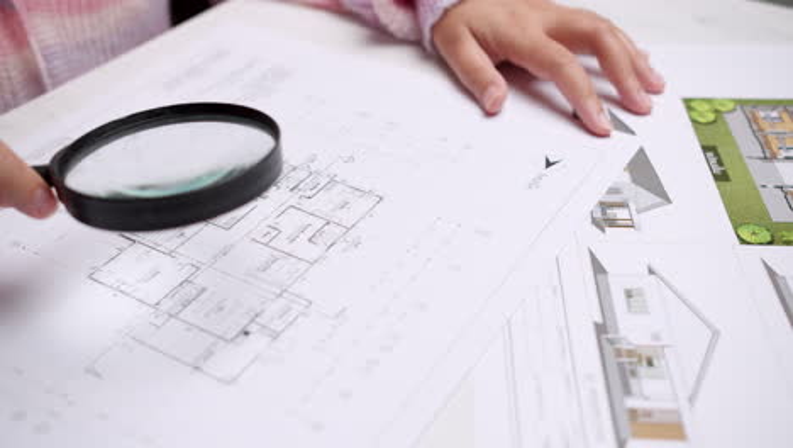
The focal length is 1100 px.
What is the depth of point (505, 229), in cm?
46.2
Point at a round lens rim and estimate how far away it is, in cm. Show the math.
Location: (171, 202)
Edge pixels: (58, 192), (280, 151)
Size in the image = sqrt((280 - 58)^2 + (192 - 151)^2) = 226 px
Real size: about 7.7 cm
Distance = focal length * real size / size in the image = 1100 * 7.7 / 226 = 37.5 cm
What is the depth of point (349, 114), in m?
0.543
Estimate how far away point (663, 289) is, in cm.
43.4
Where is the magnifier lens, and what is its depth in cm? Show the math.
Location: (170, 160)
Edge pixels: (65, 180), (275, 141)
Size in the image = sqrt((275 - 65)^2 + (180 - 141)^2) = 214 px
Real size: about 7.8 cm
Distance = focal length * real size / size in the image = 1100 * 7.8 / 214 = 40.1 cm
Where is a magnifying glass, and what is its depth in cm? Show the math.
Location: (166, 167)
Edge pixels: (51, 185), (280, 146)
Size in the image = sqrt((280 - 51)^2 + (185 - 146)^2) = 232 px
Real size: about 8.4 cm
Distance = focal length * real size / size in the image = 1100 * 8.4 / 232 = 39.8 cm
